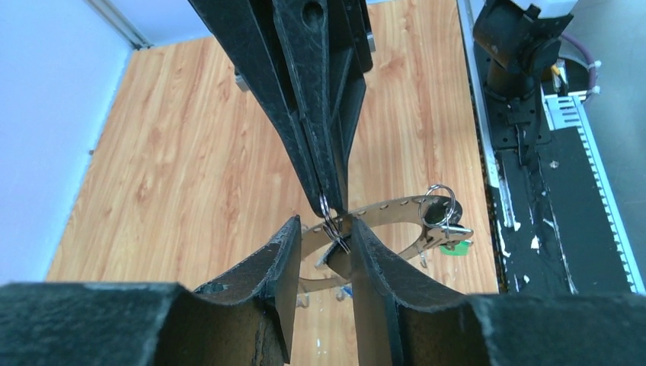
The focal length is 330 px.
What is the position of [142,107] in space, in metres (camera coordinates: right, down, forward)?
(-0.384, -0.161, 0.671)

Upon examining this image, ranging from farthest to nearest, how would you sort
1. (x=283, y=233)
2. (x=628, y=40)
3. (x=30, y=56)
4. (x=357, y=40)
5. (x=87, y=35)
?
(x=87, y=35), (x=30, y=56), (x=628, y=40), (x=357, y=40), (x=283, y=233)

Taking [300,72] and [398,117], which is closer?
[300,72]

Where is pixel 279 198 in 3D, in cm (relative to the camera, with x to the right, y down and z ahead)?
(-7.4, 1.9, 49.9)

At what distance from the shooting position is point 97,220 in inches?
22.79

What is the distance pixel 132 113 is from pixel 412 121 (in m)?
0.563

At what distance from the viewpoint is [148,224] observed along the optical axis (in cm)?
54.5

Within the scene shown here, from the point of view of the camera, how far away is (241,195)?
0.520 metres

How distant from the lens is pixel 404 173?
46.3cm

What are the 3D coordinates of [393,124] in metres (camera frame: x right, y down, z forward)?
(0.098, -0.093, 0.499)

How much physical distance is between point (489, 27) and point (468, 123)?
13.4 centimetres

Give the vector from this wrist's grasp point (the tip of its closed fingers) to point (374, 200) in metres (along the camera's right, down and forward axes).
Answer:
(0.064, 0.003, 0.309)

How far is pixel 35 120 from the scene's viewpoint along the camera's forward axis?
0.577m

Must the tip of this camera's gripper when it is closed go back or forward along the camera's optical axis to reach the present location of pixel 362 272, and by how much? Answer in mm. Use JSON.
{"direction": "back", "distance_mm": 53}

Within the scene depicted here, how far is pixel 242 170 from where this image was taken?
53.9cm

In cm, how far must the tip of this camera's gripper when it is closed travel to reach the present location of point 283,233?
3.2

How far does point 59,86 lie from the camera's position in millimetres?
622

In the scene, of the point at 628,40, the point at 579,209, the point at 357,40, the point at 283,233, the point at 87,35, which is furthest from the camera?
the point at 87,35

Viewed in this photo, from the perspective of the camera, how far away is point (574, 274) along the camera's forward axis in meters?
0.359

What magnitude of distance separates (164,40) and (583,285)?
0.935 m

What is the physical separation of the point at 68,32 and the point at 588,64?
0.905m

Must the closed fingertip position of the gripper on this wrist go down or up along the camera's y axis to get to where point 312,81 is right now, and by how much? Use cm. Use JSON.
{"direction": "up", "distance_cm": 5.8}

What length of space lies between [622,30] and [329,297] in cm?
55.4

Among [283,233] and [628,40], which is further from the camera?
[628,40]

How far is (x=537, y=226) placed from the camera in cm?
39.2

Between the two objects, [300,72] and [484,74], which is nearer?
[300,72]

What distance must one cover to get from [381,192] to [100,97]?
2.122ft
